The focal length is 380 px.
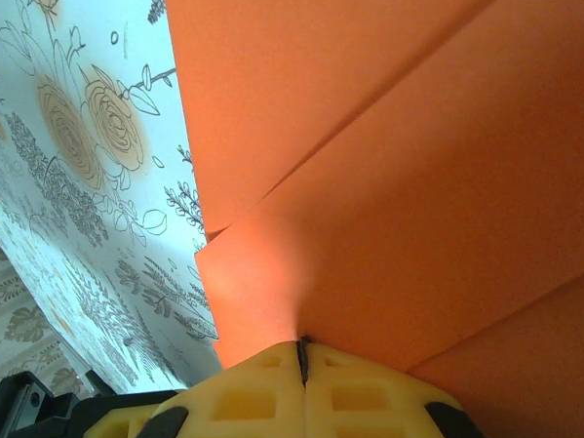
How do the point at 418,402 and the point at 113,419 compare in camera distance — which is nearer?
the point at 418,402

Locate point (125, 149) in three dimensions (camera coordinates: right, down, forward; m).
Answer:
(-0.048, -0.020, 0.109)

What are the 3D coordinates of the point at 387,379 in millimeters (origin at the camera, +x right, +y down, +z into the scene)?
(18, 30, 70)

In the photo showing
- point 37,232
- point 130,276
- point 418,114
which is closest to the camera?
point 418,114

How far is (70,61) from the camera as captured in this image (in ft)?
0.35

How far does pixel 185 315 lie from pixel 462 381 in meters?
0.11

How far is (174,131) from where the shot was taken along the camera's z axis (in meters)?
0.09

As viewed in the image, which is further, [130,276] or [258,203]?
[130,276]

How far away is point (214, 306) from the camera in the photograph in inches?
4.56

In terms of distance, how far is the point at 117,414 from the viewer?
14.6 centimetres

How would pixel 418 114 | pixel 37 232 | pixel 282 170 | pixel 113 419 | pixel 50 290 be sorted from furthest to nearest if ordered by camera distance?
1. pixel 50 290
2. pixel 37 232
3. pixel 113 419
4. pixel 282 170
5. pixel 418 114

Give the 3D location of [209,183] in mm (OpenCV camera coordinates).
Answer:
(-19, -8, 87)

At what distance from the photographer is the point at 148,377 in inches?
10.19

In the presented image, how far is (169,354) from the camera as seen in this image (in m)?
0.19

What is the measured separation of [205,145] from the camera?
0.08m

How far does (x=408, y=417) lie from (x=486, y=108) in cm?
4.7

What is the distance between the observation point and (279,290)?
86 millimetres

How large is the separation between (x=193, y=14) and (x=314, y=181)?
35mm

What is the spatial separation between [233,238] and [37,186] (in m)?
0.17

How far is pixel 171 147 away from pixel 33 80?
8.1 centimetres

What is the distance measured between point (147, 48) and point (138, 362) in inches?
9.08

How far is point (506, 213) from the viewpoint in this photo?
0.05 metres

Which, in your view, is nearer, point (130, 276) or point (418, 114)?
point (418, 114)
